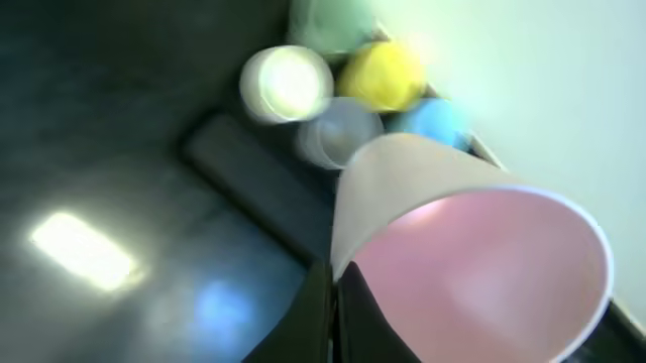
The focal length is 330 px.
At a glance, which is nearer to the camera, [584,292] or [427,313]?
[584,292]

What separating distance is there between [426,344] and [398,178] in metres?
0.064

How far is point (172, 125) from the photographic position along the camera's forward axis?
0.371 m

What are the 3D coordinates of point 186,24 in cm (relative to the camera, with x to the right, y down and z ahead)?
(-15.1, -18.4, 37.8)

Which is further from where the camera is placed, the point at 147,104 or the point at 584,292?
the point at 147,104

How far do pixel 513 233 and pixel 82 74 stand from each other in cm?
41.5

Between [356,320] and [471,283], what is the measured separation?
0.082 metres

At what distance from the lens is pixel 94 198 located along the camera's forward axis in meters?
0.346

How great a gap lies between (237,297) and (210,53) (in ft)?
0.958

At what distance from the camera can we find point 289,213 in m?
0.411

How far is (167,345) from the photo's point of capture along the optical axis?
363mm

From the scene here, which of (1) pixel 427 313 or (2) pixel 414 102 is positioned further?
(2) pixel 414 102

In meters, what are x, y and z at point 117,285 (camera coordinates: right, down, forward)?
(-0.214, 0.112, 0.350)

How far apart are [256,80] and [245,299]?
0.831ft

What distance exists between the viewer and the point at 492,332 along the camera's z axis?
0.382ft

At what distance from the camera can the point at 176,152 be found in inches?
14.64

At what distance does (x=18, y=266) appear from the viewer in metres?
0.323

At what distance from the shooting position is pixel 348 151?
36.3 cm

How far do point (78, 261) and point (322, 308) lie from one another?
0.370 m

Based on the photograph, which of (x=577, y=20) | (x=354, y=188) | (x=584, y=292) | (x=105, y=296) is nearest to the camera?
(x=584, y=292)

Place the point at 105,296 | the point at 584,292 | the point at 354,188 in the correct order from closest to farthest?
the point at 584,292 → the point at 354,188 → the point at 105,296

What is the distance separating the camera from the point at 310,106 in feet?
1.100

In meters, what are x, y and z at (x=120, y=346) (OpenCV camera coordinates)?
(-0.210, 0.177, 0.349)
